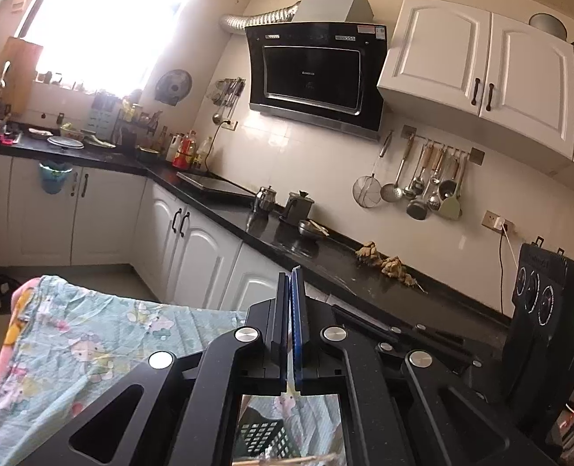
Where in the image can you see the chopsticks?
[282, 460]

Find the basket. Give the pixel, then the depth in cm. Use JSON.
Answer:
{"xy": [263, 435], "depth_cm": 32.3}

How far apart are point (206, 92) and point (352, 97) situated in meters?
1.343

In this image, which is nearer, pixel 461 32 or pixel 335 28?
pixel 461 32

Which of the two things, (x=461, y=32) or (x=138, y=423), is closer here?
(x=138, y=423)

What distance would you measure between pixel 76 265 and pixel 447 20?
228.6 centimetres

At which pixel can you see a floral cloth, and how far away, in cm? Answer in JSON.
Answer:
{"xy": [87, 356], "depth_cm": 37.3}

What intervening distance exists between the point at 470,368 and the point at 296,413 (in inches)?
18.19

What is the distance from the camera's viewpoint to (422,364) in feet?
0.212

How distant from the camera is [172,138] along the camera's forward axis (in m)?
1.762

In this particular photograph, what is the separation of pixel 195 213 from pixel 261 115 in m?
0.889

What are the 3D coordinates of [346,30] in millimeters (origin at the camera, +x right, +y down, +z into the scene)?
(277, -917, 969)

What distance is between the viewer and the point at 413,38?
0.858 m

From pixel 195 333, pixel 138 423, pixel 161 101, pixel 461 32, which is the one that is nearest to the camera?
pixel 138 423

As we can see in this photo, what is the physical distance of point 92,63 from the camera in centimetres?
119.8

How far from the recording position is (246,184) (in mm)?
1716

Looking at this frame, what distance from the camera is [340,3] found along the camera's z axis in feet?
3.337

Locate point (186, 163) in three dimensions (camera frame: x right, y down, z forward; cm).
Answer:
(-67.9, -46.1, 171.1)

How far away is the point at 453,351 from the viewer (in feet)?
0.455

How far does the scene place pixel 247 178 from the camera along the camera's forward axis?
171.8 centimetres
